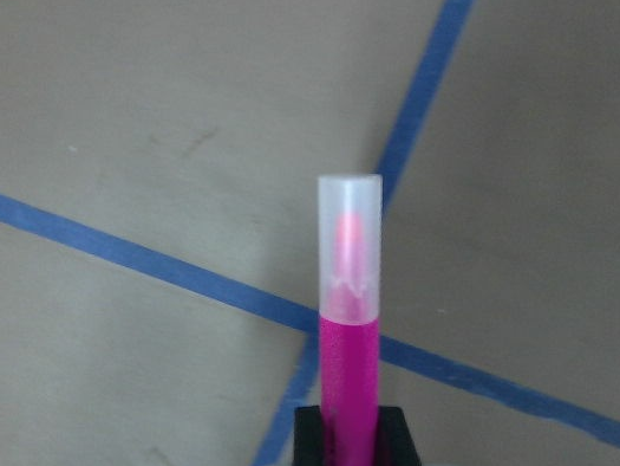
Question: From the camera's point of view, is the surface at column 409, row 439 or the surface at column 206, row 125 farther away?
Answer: the surface at column 206, row 125

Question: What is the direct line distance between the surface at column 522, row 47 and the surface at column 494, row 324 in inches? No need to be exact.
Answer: around 4 inches

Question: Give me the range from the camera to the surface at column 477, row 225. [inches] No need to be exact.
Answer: around 8 inches

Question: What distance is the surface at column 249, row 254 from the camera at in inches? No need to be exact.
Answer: around 8 inches

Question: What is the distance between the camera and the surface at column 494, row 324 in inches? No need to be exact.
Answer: around 8 inches

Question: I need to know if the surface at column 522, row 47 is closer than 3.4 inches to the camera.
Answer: no

